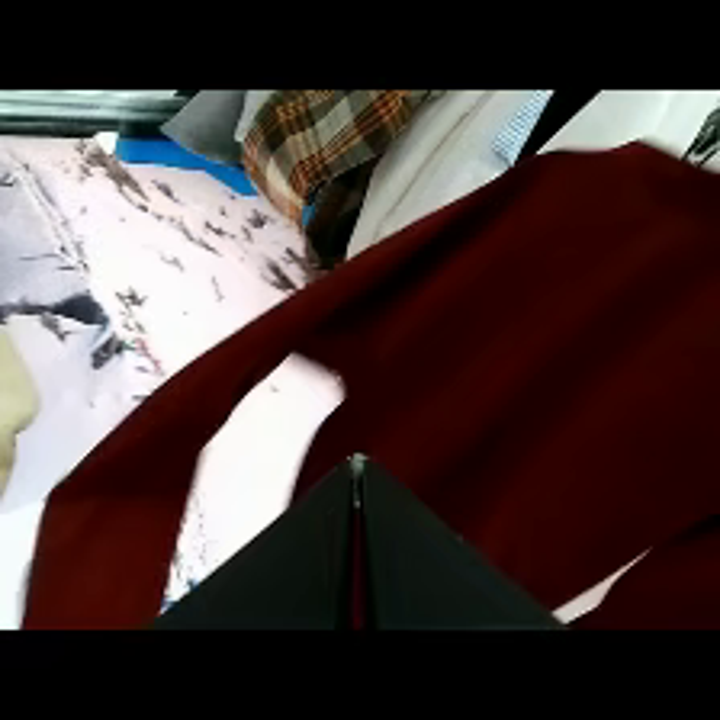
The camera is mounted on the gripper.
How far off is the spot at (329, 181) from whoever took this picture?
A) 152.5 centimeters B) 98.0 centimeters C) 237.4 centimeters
B
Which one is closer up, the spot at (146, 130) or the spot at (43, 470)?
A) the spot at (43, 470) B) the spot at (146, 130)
A
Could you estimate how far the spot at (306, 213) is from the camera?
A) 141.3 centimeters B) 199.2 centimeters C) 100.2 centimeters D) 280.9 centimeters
C
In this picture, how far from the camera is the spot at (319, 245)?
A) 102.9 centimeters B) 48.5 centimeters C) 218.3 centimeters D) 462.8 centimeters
A
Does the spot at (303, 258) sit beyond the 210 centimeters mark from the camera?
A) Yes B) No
B
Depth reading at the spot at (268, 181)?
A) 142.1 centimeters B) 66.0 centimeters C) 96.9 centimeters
C
